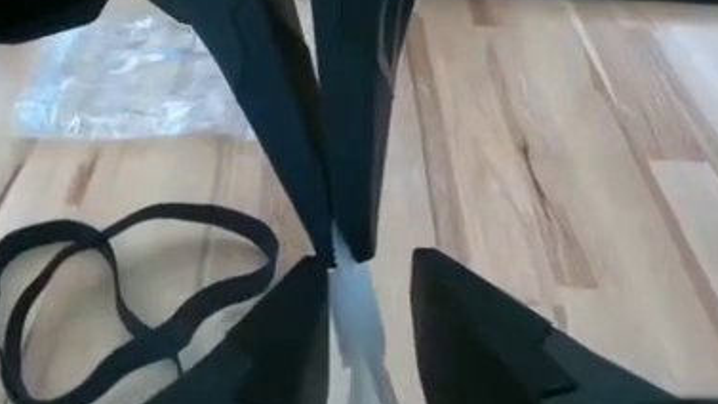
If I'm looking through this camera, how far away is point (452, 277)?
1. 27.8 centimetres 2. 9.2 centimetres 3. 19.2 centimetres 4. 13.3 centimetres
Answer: 2. 9.2 centimetres
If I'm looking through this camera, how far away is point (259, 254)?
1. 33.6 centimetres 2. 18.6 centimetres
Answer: 1. 33.6 centimetres
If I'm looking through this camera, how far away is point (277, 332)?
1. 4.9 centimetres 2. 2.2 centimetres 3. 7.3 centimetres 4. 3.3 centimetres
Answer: 3. 7.3 centimetres
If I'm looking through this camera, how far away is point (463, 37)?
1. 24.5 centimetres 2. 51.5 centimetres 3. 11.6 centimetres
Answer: 2. 51.5 centimetres
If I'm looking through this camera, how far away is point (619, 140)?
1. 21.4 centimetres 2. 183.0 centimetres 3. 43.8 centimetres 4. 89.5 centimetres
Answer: 3. 43.8 centimetres
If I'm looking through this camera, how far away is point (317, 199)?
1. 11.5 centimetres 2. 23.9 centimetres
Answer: 1. 11.5 centimetres
